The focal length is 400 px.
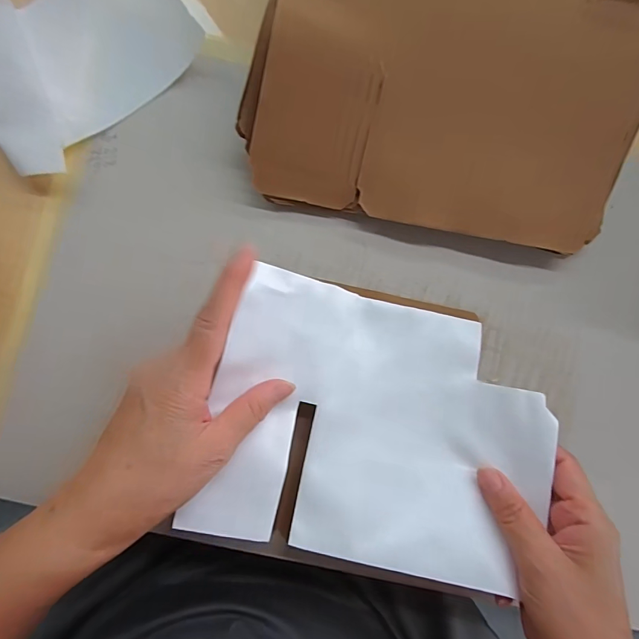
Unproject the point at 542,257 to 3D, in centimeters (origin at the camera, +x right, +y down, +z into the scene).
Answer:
(17.5, -4.9, 31.3)

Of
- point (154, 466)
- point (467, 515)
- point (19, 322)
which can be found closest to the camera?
point (154, 466)

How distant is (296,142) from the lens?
10.96 inches

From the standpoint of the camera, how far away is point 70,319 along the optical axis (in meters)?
0.296

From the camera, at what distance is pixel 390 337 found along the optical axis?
0.300 m

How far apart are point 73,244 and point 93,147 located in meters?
0.074

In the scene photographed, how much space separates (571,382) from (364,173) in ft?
0.747

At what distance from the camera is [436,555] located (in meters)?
0.254

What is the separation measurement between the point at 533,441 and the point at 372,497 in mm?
117

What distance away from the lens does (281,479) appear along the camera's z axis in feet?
0.854

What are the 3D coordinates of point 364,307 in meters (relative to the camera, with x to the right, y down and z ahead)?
(0.034, -0.009, 0.300)

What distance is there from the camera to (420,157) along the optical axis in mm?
286

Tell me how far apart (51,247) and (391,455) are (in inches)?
11.47

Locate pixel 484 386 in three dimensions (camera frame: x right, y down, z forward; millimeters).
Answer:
(120, 49, 289)

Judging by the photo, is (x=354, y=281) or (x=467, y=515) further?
(x=354, y=281)

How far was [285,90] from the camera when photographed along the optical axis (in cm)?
26.3

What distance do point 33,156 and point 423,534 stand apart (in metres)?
0.367

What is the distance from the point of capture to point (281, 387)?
265mm

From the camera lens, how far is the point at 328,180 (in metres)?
0.291

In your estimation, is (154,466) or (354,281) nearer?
(154,466)

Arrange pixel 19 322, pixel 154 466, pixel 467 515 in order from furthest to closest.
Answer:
1. pixel 19 322
2. pixel 467 515
3. pixel 154 466

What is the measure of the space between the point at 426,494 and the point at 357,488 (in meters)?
0.047

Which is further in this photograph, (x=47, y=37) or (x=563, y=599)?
(x=47, y=37)
